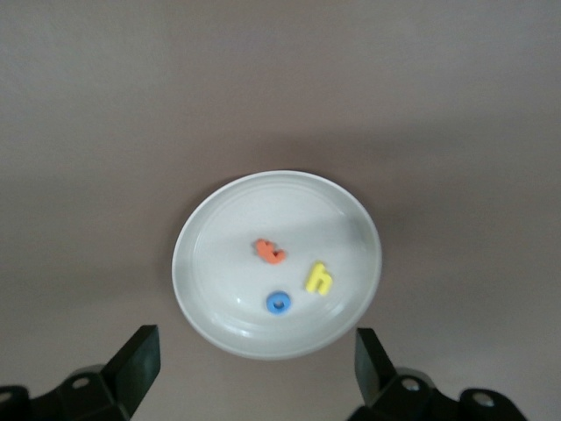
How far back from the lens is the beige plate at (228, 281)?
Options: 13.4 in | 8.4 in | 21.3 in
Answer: 13.4 in
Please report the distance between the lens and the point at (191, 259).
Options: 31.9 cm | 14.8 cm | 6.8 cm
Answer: 31.9 cm
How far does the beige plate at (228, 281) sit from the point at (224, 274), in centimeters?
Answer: 0.8 cm.
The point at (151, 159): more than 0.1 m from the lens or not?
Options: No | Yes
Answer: Yes
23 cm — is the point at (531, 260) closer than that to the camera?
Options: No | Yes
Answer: No
